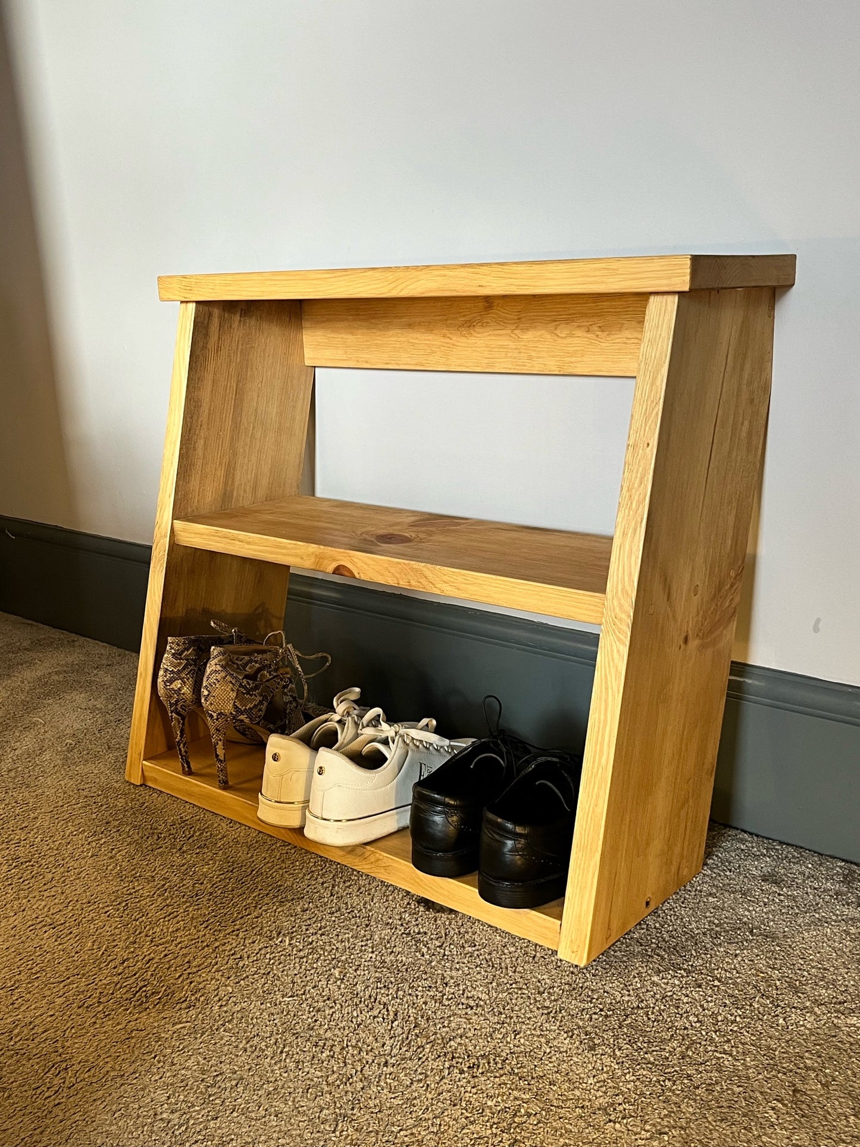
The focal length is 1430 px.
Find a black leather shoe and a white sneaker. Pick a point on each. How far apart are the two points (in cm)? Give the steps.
Black leather shoe: pixel (461, 803), depth ≈ 134.1 cm
White sneaker: pixel (373, 783), depth ≈ 140.9 cm
Offset across the image ≈ 8.6 cm
Depth offset = 140.9 - 134.1 = 6.8 cm
Distance = sqrt(offset across the image^2 + depth offset^2) = sqrt(8.6^2 + 6.8^2) = 11.0 cm
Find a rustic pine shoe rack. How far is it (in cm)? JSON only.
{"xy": [471, 559], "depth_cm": 142.1}
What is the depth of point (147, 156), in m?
1.918
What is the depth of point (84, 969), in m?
1.287
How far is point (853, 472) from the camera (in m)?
1.434
